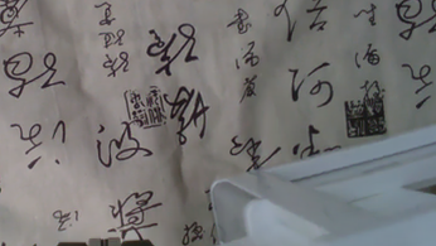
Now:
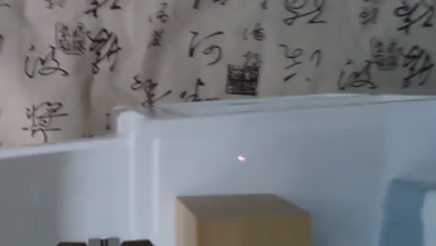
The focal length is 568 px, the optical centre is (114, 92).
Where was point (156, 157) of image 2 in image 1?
out of view
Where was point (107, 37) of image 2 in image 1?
[189, 96]
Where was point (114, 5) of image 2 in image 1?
[189, 56]
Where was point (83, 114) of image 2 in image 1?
[180, 198]
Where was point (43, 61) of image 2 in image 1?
[118, 142]
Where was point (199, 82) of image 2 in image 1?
[312, 130]
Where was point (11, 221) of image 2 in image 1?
out of view
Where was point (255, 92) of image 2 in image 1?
[384, 130]
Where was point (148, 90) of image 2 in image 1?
[251, 152]
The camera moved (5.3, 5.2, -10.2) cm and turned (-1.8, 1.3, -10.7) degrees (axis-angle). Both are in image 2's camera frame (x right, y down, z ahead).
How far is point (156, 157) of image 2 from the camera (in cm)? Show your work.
Match in image 1: out of view, so can't triangulate
Estimated depth ≈ 34.2 cm
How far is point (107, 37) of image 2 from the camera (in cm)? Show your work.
Match in image 1: (189, 96)
Lens distortion: small
With the camera's turn undone = (189, 96) rotated by (1.8, -1.3, 10.7) degrees = (176, 91)
Shift in x = 176 - 107 = 69 px
Pixels from centre = 176 - 114 = 62 px
Depth = (focal length · move right - pixels from centre · move ahead) / shift = (568 · 5.3 - 62 · (-10.2)) / 69 = (3010.4 - (-632.4)) / 69 = 3642.8 / 69 = 52.8 cm
